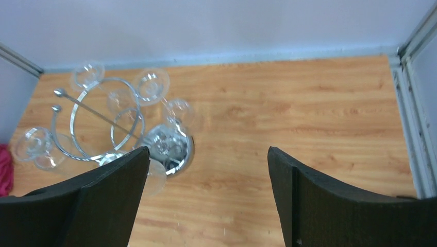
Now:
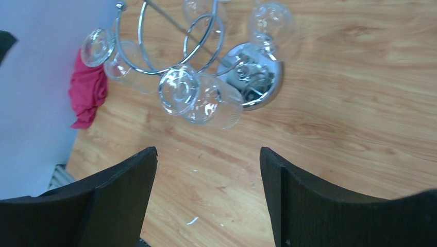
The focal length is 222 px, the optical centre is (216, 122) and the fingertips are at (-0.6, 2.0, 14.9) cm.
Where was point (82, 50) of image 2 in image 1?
[13, 147]
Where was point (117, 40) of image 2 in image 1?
[54, 136]
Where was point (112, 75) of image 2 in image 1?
[43, 166]
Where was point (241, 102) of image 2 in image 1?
[164, 171]
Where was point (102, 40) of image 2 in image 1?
[38, 137]
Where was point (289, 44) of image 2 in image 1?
[194, 122]
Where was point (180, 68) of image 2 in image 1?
[118, 153]
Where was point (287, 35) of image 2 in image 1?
[190, 118]
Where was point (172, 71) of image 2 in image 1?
[110, 156]
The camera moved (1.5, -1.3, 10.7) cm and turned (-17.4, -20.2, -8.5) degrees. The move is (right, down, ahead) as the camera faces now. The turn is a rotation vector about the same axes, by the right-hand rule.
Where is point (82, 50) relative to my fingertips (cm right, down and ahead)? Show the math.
In image 1: (13, 147)
Lens distortion: small
With the camera's turn undone = (13, 147) rotated by (17.4, 20.2, 8.5) degrees = (125, 60)
Shift in x = 125 - 82 = 43 px
Pixels from centre = 125 - 216 = -91 px
Depth = (focal length * move right - pixels from centre * move ahead) / shift = (222 * 1.5 - (-91) * 10.7) / 43 = (333 - (-973.7)) / 43 = 1306.7 / 43 = 30.4 cm
Right of the camera: about -18.5 cm
Down from the camera: about -9.9 cm
Offset = (right, down, depth) - fingertips = (-18.5, -9.9, 30.4) - (-0.6, 2.0, 14.9) = (-17.9, -11.9, 15.5) cm
Between the fingers? no
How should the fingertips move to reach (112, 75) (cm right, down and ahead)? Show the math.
In image 1: (43, 166)
Lens distortion: small
With the camera's turn undone = (43, 166) rotated by (17.4, 20.2, 8.5) degrees = (146, 79)
Shift in x = 146 - 112 = 34 px
Pixels from centre = 146 - 216 = -70 px
Depth = (focal length * move right - pixels from centre * move ahead) / shift = (222 * 1.5 - (-70) * 10.7) / 34 = (333 - (-749)) / 34 = 1082 / 34 = 31.8 cm
Right of the camera = (x - centre x) * depth / focal length = (112 - 216) * 31.8 / 222 = -14.9 cm
Down from the camera = (y - centre y) * depth / focal length = (75 - 122) * 31.8 / 222 = -6.7 cm
Offset = (right, down, depth) - fingertips = (-14.9, -6.7, 31.8) - (-0.6, 2.0, 14.9) = (-14.3, -8.7, 16.9) cm
Between the fingers? no
